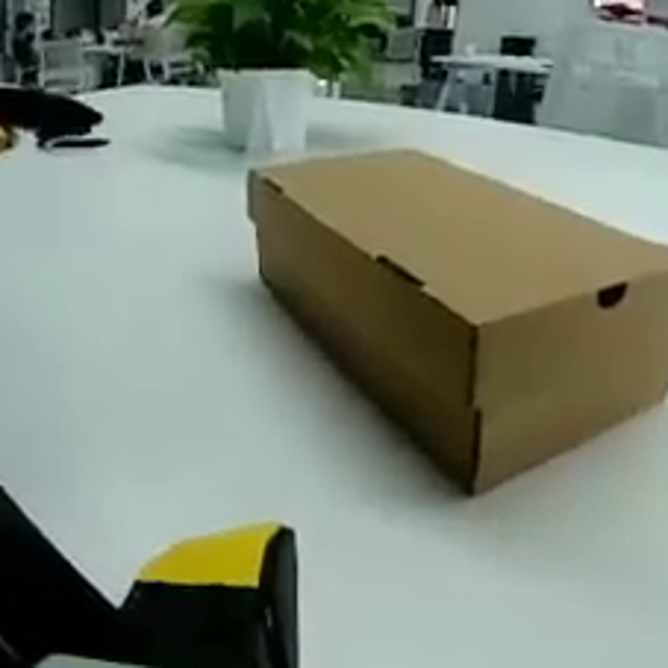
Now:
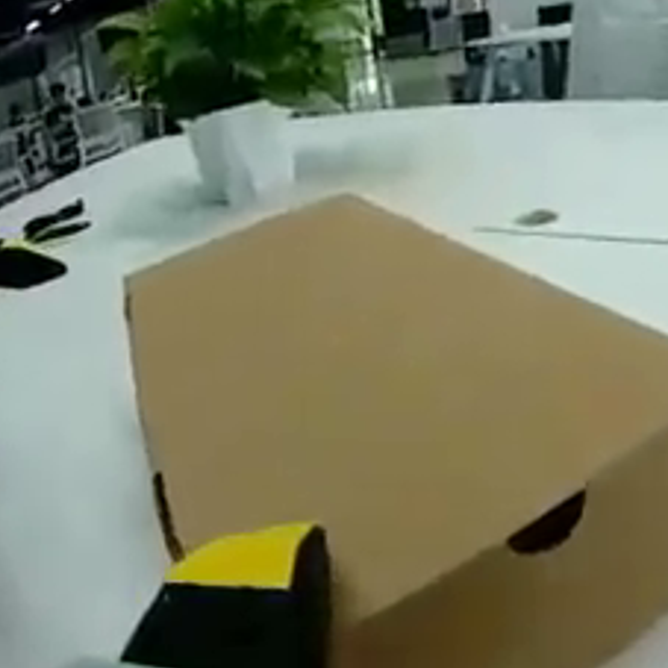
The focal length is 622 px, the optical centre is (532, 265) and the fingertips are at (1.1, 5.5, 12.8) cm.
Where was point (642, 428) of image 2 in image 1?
[635, 271]
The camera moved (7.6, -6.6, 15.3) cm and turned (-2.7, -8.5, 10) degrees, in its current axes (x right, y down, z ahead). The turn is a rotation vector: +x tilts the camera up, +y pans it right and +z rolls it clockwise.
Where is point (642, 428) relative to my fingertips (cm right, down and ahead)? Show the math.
Same point in image 1: (635, 271)
Lens distortion: small
Corrected for the turn = (635, 271) rotated by (2.7, 8.5, -10) degrees = (730, 215)
Shift in y = 215 - 428 = -213 px
Pixels from centre = 215 - 265 = -50 px
Depth = (focal length * move down - pixels from centre * move ahead) / shift = (622 * (-6.6) - (-50) * 15.3) / (-213) = (-4105.2 - (-765)) / (-213) = -3340.2 / (-213) = 15.7 cm
Right of the camera ≈ 2.9 cm
Down from the camera ≈ 4.2 cm
From the fingertips = (right, down, depth) - fingertips = (2.9, 4.2, 15.7) - (1.1, 5.5, 12.8) = (1.8, -1.3, 2.9) cm
Between the fingers? no
